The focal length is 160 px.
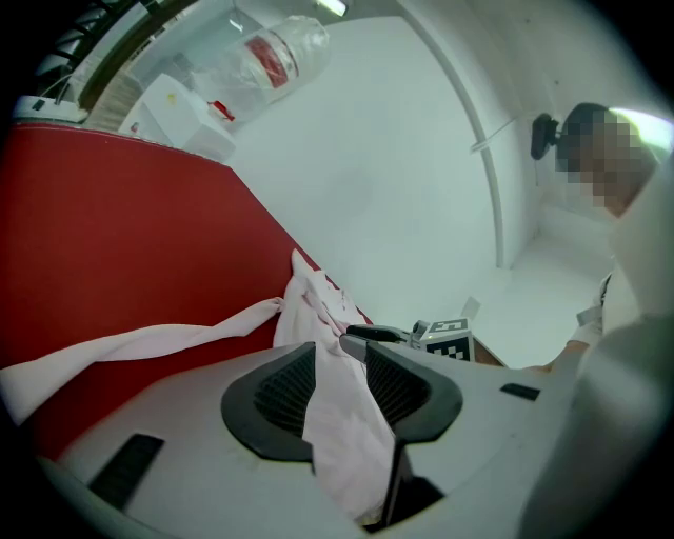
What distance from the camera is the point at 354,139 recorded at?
0.594 m

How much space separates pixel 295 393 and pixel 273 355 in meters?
0.029

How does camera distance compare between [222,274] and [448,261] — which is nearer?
[222,274]

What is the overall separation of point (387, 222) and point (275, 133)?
0.663m

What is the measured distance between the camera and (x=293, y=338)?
0.211m

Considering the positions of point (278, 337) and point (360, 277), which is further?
point (360, 277)

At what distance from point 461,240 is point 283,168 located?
120.2 cm

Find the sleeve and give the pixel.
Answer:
[337,443]

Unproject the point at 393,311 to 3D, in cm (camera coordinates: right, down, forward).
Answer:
(37.5, 31.5, 106.4)

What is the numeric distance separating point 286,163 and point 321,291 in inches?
21.22

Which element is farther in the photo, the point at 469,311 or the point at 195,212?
the point at 469,311

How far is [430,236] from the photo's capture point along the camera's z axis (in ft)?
2.931

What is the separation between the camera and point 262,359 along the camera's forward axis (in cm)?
7.8

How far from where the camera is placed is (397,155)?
66.1 centimetres

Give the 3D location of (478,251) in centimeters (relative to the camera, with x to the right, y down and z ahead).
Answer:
(115.5, -12.8, 107.7)

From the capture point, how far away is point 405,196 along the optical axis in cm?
75.7

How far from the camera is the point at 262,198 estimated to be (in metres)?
0.607

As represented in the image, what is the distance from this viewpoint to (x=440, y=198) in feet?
2.645
